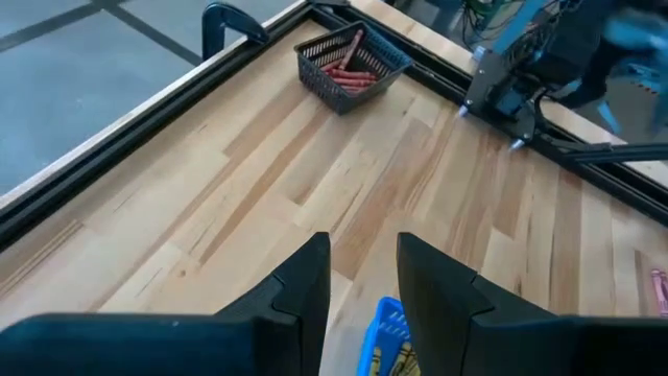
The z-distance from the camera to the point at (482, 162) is 51.8 cm.
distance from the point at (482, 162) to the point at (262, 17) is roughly 194.8 cm
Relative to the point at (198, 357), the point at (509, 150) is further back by 51.7 cm.
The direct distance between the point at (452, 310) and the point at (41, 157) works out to 157.1 cm.
